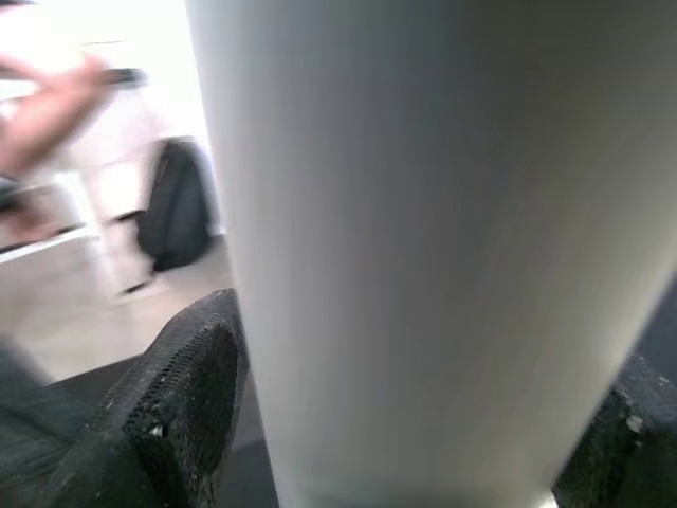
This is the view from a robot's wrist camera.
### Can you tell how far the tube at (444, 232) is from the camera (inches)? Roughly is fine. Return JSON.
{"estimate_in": 2}

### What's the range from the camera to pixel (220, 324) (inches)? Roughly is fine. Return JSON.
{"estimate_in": 3}

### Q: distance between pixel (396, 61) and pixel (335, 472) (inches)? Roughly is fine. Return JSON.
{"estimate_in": 2}

